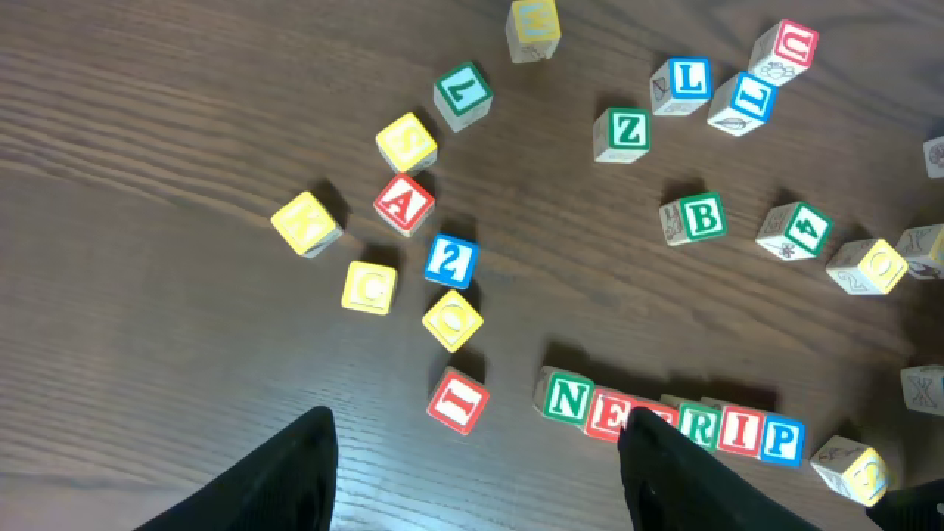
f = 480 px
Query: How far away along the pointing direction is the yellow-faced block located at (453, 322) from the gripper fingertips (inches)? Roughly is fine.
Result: 7 in
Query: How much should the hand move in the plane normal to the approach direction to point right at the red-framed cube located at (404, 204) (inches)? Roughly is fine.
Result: left 2 in, down 1 in
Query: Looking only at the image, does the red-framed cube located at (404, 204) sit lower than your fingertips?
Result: no
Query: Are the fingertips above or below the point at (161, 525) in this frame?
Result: above
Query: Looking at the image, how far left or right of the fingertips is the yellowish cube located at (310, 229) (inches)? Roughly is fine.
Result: left 4 in
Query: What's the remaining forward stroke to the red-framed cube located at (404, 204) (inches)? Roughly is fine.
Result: 9 in
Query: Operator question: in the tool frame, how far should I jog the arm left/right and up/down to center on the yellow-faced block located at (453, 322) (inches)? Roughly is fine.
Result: left 1 in, down 4 in
